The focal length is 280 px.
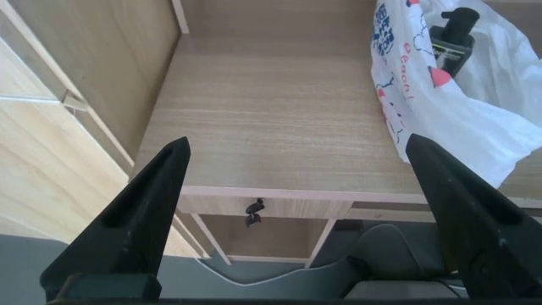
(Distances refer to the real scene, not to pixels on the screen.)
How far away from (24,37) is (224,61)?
274mm

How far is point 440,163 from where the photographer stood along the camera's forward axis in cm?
10.6

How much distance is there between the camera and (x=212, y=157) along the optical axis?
1.223 feet

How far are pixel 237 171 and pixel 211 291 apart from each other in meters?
0.681

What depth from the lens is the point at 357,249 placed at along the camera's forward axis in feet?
3.109

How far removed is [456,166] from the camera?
0.334 ft

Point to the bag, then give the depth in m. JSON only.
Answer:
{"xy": [440, 93], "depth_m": 0.290}

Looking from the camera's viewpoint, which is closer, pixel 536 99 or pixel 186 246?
pixel 536 99

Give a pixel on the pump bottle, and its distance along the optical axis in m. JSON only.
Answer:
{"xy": [454, 38], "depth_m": 0.349}

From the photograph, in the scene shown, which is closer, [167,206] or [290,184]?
[167,206]

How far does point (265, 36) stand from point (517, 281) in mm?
510

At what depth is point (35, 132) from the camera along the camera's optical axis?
0.341 m

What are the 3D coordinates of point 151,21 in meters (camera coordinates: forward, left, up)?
(0.423, 0.175, 0.210)

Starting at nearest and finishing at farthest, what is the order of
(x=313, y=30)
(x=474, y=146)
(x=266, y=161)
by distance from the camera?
(x=474, y=146) < (x=266, y=161) < (x=313, y=30)

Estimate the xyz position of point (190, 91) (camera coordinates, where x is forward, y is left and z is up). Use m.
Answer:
(0.435, 0.119, 0.106)

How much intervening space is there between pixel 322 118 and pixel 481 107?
190 millimetres

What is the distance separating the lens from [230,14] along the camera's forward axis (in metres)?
0.545

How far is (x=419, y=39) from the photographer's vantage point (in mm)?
315

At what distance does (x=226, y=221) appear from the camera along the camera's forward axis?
2.664 feet
